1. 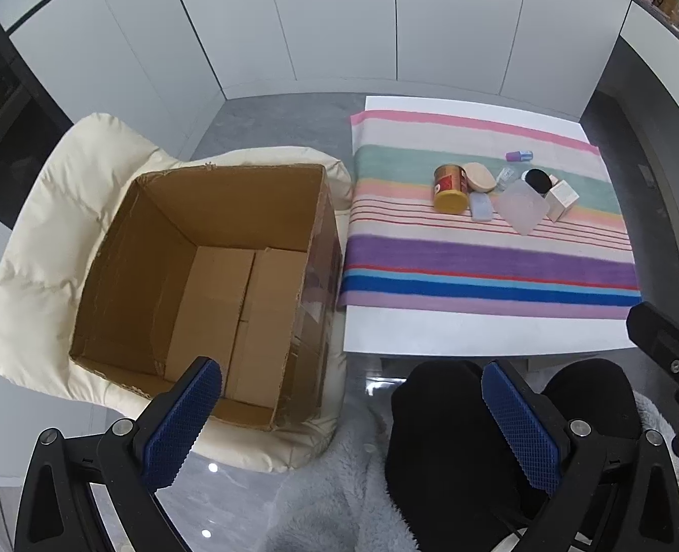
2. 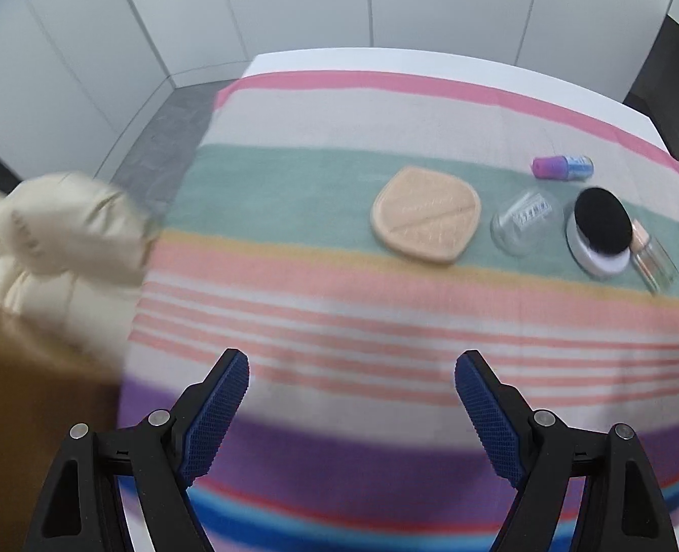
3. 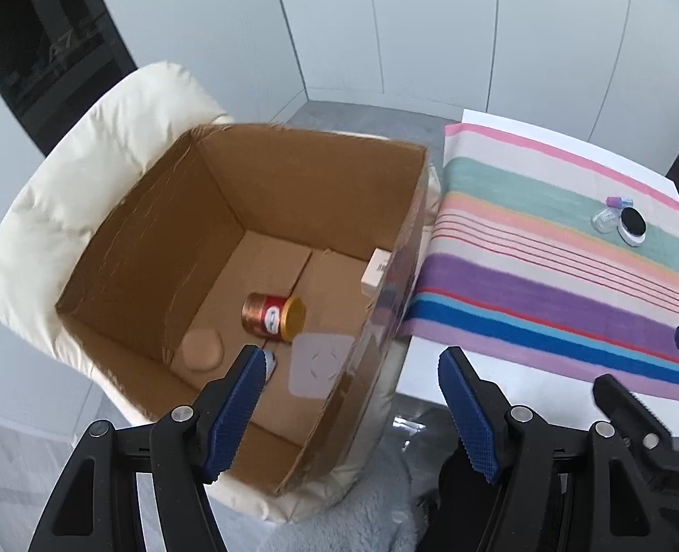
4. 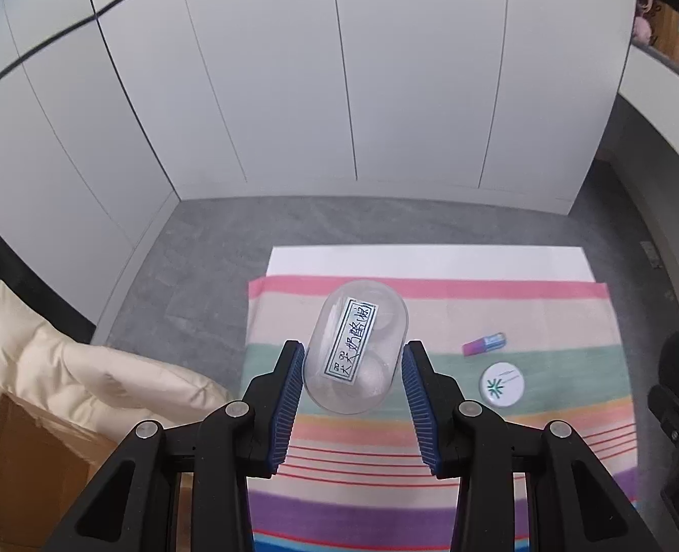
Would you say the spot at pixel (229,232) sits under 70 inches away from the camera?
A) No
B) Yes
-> B) Yes
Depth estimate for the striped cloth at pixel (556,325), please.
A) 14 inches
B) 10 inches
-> A) 14 inches
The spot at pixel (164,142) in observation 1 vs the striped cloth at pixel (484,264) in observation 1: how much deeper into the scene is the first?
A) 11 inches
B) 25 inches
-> B) 25 inches
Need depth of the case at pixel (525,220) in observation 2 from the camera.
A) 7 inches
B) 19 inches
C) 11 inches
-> A) 7 inches
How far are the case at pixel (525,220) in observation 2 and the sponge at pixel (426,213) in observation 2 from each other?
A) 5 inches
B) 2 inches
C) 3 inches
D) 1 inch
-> C) 3 inches
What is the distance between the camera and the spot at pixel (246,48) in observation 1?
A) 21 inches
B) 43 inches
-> B) 43 inches
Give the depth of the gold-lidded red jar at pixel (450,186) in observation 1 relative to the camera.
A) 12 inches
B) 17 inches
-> B) 17 inches
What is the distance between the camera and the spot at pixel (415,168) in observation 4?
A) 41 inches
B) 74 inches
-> A) 41 inches
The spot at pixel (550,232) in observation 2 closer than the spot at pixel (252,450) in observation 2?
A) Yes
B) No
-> B) No
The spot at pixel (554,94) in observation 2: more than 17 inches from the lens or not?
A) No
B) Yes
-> A) No
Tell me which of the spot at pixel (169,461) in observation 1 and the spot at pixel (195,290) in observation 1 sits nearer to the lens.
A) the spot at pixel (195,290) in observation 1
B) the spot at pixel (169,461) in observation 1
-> B) the spot at pixel (169,461) in observation 1
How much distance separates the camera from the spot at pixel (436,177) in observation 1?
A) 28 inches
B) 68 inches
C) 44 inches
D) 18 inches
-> D) 18 inches
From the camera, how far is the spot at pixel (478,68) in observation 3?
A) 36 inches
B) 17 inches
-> A) 36 inches
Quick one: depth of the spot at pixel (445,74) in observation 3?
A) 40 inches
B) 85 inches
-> A) 40 inches
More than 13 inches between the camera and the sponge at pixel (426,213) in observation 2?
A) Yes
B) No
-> B) No
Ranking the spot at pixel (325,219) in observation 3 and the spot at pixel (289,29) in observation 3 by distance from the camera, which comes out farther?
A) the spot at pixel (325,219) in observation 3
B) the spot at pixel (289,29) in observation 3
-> B) the spot at pixel (289,29) in observation 3
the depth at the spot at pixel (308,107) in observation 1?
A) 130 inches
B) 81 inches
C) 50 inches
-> C) 50 inches
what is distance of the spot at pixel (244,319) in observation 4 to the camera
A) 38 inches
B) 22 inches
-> A) 38 inches
